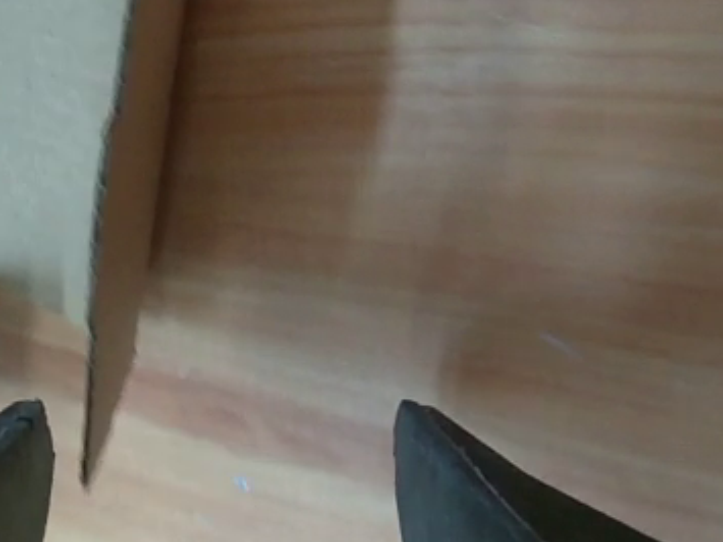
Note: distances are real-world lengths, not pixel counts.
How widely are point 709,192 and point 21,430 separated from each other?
105 mm

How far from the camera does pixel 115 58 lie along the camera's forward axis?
0.538 ft

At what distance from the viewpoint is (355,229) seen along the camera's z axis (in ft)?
0.512

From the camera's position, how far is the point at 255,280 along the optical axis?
0.167 m

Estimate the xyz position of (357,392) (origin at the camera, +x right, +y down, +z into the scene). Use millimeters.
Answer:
(-1, 23, 165)

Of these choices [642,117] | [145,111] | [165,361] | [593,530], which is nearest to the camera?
[593,530]

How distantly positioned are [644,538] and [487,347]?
0.203 ft

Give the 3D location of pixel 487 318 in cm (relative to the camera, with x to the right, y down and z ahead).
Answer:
(2.0, 0.8, 15.1)

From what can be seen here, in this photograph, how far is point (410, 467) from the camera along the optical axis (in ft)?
0.447

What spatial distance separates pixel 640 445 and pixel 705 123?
2.01 inches

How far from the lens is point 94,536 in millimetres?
208

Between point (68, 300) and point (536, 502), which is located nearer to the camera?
point (536, 502)

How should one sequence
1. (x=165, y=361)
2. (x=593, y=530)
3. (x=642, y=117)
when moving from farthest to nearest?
1. (x=165, y=361)
2. (x=642, y=117)
3. (x=593, y=530)

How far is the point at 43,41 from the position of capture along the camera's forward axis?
170 millimetres

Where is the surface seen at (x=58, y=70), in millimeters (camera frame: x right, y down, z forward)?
(-61, -40, 171)

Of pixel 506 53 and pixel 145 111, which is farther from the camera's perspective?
pixel 145 111

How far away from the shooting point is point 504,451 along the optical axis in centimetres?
15.7

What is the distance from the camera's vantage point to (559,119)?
138 millimetres

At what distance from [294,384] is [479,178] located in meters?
0.055

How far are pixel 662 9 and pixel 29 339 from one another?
0.480 ft

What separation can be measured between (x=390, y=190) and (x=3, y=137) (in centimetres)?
8.9

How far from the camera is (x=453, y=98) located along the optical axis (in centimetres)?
14.3

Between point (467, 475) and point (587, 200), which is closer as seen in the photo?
point (467, 475)
